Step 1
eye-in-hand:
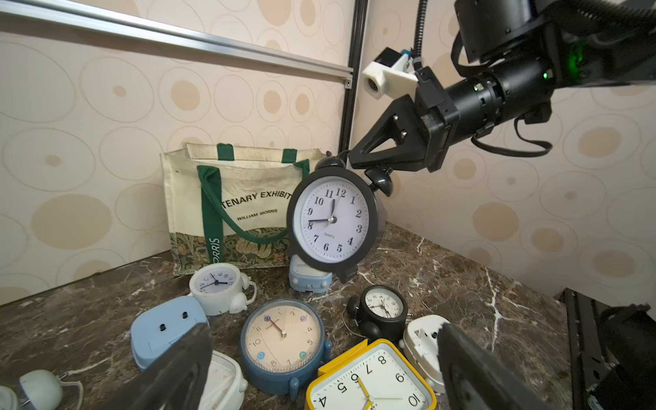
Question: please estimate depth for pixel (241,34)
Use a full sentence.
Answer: From the lens, pixel (241,34) is about 21.4 inches away.

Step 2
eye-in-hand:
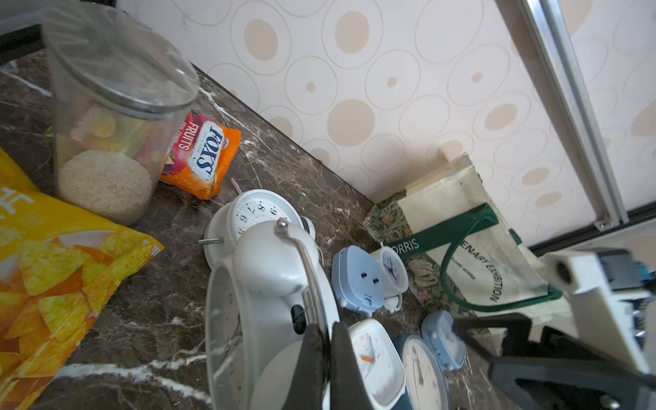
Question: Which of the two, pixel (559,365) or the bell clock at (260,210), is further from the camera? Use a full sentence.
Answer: Of pixel (559,365) and the bell clock at (260,210), the more distant from the viewpoint is the bell clock at (260,210).

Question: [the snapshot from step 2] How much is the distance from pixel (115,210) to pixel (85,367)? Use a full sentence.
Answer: A string stretched from pixel (115,210) to pixel (85,367) would measure 4.3 inches.

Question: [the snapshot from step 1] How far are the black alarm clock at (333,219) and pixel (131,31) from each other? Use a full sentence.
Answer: A string stretched from the black alarm clock at (333,219) to pixel (131,31) would measure 18.5 inches.

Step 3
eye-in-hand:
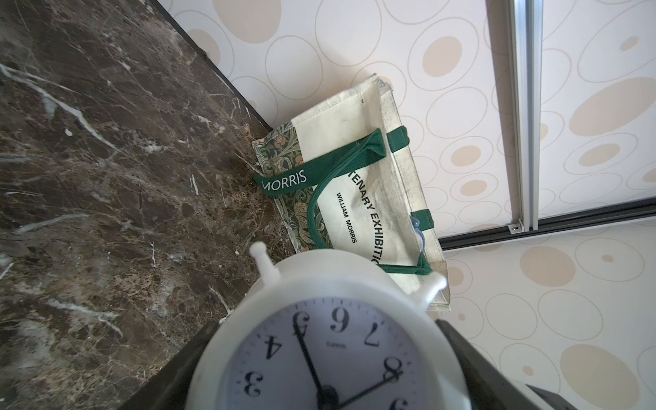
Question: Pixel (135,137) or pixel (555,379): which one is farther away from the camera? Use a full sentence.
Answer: Depth comparison of pixel (135,137) and pixel (555,379): the farther is pixel (555,379).

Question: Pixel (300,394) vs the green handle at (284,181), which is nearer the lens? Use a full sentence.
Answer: In the depth comparison of pixel (300,394) and the green handle at (284,181), the closer one is pixel (300,394).

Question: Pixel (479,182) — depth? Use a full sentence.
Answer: The photo places pixel (479,182) at a depth of 22.4 inches.

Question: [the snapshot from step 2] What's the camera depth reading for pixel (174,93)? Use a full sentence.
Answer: Pixel (174,93) appears at a camera distance of 5.5 inches.

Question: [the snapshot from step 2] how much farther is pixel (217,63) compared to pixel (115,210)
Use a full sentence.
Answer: The difference in camera distance, pixel (217,63) minus pixel (115,210), is 9.0 inches.

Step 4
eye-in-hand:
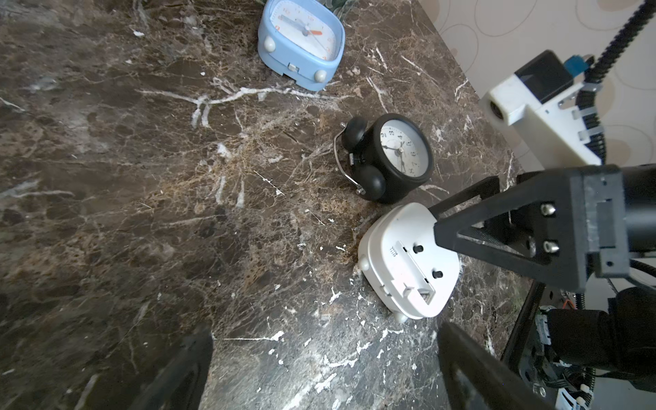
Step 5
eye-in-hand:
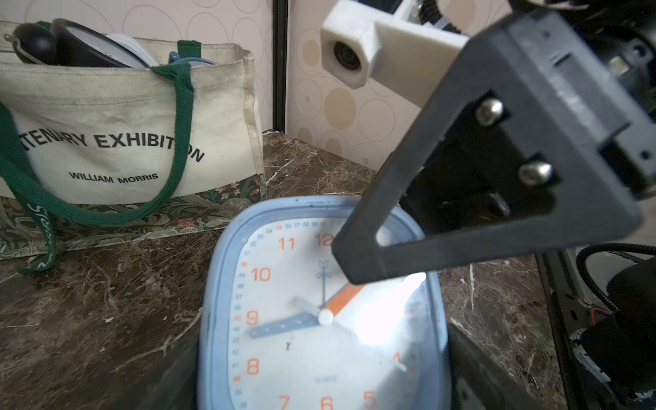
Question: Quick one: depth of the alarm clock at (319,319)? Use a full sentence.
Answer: The distance from the camera to the alarm clock at (319,319) is 3.1 inches.

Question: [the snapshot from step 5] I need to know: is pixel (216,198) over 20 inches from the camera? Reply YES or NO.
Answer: NO

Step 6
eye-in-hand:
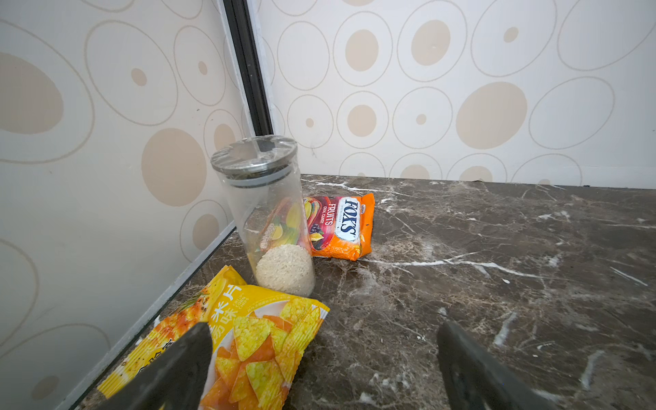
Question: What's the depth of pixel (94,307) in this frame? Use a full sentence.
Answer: From where the picture was taken, pixel (94,307) is about 9.8 inches away.

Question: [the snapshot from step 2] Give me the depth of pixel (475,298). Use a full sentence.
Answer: Pixel (475,298) has a depth from the camera of 18.5 inches.

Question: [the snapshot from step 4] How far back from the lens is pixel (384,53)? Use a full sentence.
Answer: Measured from the camera, pixel (384,53) is 14.5 inches away.

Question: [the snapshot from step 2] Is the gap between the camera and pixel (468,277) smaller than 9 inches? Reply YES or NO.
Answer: NO

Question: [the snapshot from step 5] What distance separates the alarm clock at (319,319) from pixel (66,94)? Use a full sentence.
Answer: A straight line from the alarm clock at (319,319) to pixel (66,94) would be 10.6 inches long.

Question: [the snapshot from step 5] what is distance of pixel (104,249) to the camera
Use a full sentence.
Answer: In camera coordinates, pixel (104,249) has a depth of 12.6 inches.

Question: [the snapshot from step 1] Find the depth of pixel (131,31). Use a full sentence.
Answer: From where the picture was taken, pixel (131,31) is about 15.3 inches away.

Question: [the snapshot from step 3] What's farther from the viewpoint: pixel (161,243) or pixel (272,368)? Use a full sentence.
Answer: Given pixel (161,243) and pixel (272,368), the farther one from the lens is pixel (161,243).

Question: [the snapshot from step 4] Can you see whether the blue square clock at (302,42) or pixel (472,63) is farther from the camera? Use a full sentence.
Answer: In terms of distance to the camera, between the blue square clock at (302,42) and pixel (472,63) the larger belongs to pixel (472,63).

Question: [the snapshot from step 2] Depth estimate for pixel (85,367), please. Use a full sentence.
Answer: The scene depth at pixel (85,367) is 6.5 inches.

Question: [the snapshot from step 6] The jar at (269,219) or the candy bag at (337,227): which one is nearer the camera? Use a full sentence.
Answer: For the jar at (269,219) versus the candy bag at (337,227), closer to the camera is the jar.

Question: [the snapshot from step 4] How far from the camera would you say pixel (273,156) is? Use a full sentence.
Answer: In camera coordinates, pixel (273,156) has a depth of 8.8 inches.

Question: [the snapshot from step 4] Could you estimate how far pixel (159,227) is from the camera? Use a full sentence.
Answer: The photo places pixel (159,227) at a depth of 6.5 inches.

